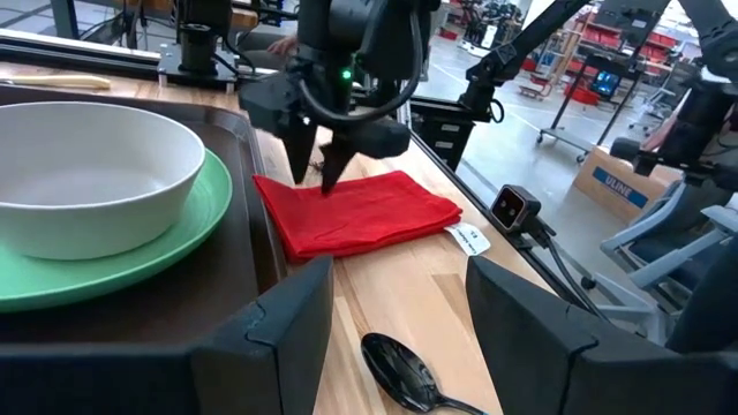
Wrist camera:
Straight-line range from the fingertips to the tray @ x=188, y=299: 9.0 inches.
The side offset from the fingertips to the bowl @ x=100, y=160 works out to 10.6 inches to the left.
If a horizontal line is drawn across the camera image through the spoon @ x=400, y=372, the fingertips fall above it.
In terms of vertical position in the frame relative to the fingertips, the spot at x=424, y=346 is further down.
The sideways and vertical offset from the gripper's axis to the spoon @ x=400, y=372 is 0.4 inches to the right and 5.1 inches down.
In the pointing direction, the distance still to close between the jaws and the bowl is 9.9 inches.
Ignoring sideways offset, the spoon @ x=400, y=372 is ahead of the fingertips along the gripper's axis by 3.9 inches.
